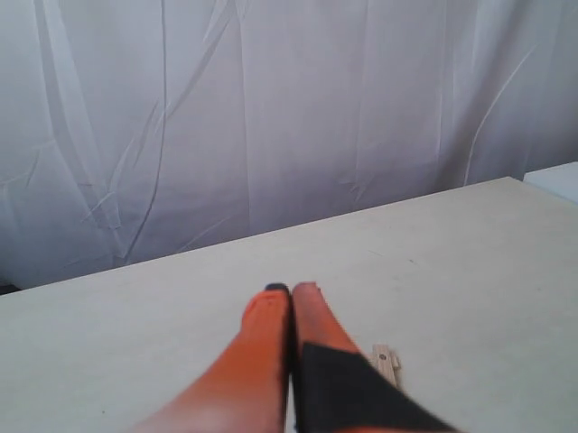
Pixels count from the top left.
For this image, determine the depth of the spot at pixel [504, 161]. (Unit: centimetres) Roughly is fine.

118 cm.

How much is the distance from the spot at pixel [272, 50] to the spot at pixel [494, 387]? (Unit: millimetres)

609 mm.

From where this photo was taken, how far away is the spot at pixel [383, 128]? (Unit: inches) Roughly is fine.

38 in.

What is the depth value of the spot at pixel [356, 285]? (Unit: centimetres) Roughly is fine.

66 cm.

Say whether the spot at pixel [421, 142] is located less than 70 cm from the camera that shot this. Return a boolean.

False

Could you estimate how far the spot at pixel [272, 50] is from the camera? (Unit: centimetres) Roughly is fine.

79 cm.

